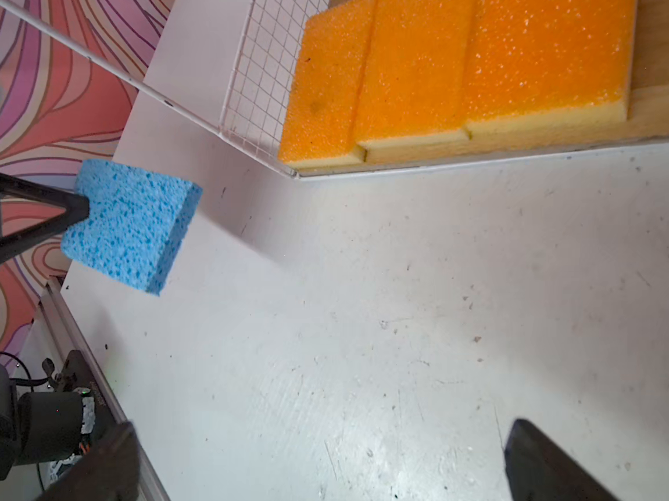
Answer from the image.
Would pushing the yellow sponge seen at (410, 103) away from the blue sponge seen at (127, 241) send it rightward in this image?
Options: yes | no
yes
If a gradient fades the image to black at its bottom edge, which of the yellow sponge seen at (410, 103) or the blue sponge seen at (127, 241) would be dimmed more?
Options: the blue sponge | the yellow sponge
the blue sponge
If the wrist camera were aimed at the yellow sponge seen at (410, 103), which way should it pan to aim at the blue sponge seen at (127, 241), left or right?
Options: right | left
left
